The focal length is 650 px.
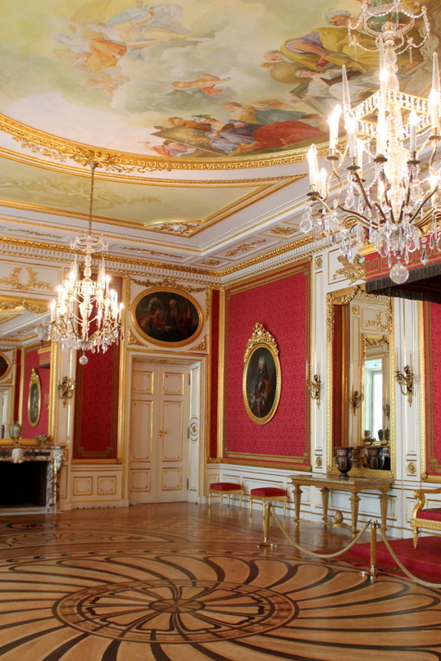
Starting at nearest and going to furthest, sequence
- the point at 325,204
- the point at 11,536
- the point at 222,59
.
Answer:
the point at 325,204 < the point at 222,59 < the point at 11,536

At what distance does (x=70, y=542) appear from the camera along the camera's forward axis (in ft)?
25.1

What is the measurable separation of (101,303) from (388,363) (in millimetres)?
4171

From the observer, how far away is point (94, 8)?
16.7 feet

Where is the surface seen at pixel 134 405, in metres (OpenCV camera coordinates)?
(-1.60, 1.41, 12.22)

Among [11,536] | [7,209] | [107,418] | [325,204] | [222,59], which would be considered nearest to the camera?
[325,204]

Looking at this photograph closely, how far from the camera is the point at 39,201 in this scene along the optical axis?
966cm

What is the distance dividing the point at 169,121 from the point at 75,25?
1.81 meters

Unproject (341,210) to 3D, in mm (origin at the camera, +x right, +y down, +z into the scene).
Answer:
(923, -913, 4993)

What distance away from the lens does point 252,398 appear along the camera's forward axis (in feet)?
38.3

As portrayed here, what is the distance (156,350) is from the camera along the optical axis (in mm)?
12149

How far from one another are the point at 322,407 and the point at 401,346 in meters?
1.91

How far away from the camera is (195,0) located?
16.3 ft

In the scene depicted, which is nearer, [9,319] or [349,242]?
[349,242]

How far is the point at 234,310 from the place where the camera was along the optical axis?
41.1 ft

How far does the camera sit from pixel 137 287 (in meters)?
12.1

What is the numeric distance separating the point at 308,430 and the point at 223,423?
8.88 ft

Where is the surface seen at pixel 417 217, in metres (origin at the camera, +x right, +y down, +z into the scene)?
(1.44, -0.83, 4.77)

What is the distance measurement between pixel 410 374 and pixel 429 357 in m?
0.33

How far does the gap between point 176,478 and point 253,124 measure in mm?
7579

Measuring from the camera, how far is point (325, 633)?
4.27 metres

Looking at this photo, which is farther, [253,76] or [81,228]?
[81,228]

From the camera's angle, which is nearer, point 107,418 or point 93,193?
point 93,193
